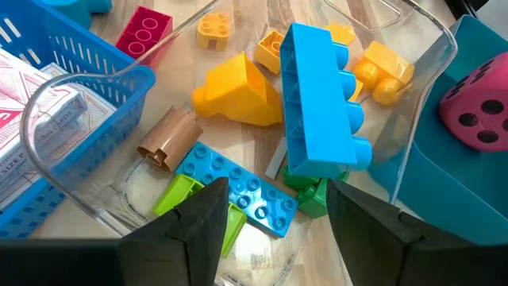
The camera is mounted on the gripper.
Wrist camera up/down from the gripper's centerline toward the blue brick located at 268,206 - down
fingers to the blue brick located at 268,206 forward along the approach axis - 7.6 cm
